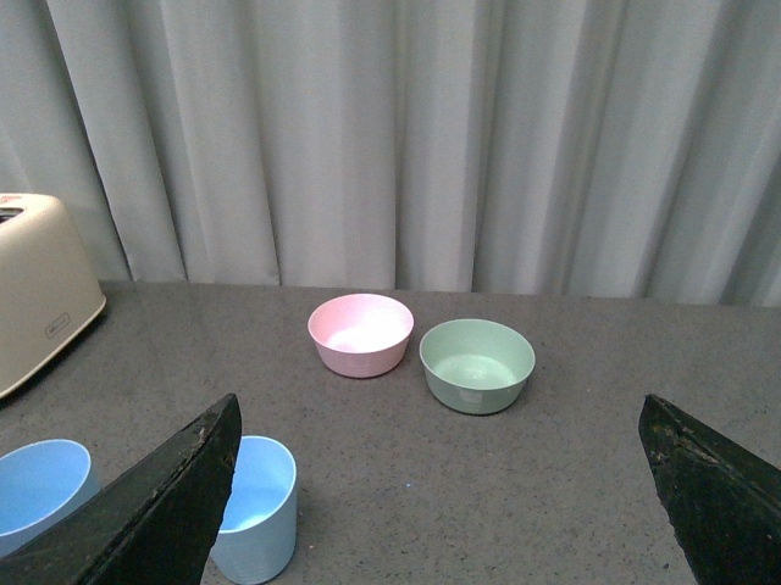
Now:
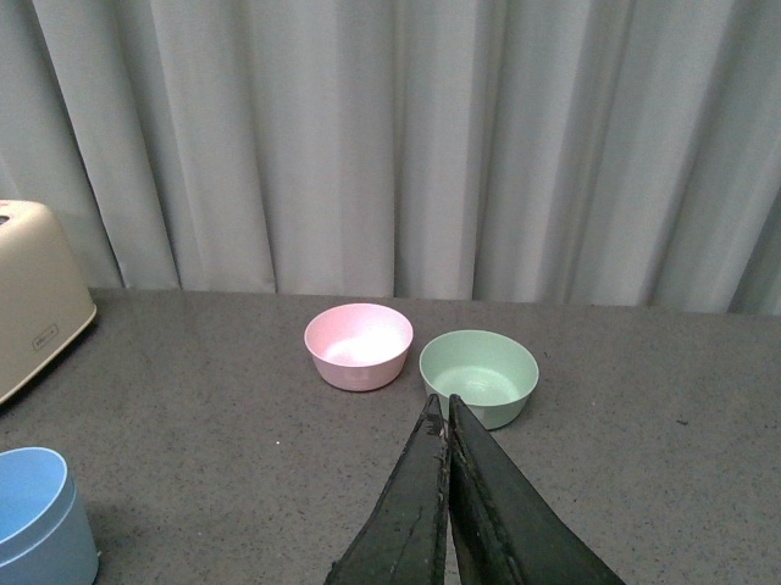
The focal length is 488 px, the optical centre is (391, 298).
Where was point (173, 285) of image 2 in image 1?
[180, 278]
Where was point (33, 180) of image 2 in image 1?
[45, 175]
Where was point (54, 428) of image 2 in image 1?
[67, 412]
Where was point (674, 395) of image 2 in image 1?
[667, 382]
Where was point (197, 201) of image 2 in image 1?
[203, 195]
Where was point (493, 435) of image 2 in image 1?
[491, 419]
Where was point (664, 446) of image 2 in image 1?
hidden
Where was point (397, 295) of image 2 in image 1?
[398, 287]
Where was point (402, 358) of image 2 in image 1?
[402, 347]
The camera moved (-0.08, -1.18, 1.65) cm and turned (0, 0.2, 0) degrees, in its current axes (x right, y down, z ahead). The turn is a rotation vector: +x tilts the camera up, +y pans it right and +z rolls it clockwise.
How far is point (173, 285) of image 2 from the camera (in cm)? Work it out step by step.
In image 1: (180, 278)
Lens distortion: small
Without the rotation = (180, 278) rotated by (0, -0.2, 0) degrees = (178, 278)
Shift in y = 278 - 285 = -7 px, too small to triangulate
Estimated depth ≈ 72.3 cm
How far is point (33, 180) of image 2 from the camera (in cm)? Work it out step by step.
In image 1: (45, 175)
Lens distortion: small
Without the rotation = (45, 175) rotated by (0, -0.2, 0) degrees = (42, 175)
Shift in x = 42 - 33 = 9 px, too small to triangulate
Estimated depth ≈ 61.6 cm
